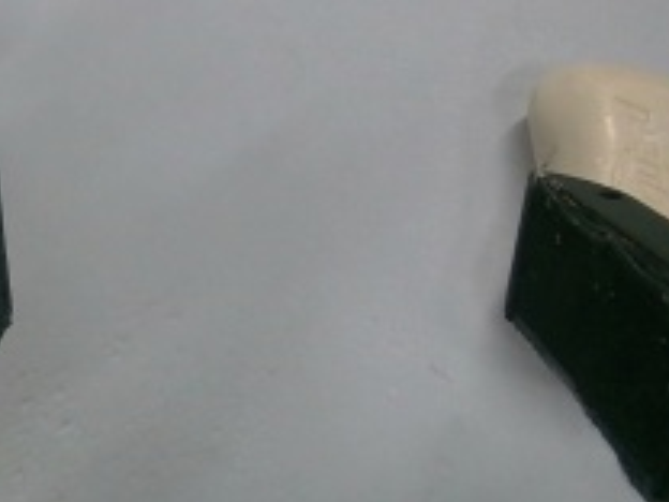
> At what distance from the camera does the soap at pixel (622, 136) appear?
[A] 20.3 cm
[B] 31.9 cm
[A]
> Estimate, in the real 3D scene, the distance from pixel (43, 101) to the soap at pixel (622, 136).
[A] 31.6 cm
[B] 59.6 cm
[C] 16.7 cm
[C]
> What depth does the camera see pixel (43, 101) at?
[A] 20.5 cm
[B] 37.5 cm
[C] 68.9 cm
[A]
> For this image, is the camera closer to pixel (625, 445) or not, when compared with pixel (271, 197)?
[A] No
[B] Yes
[B]
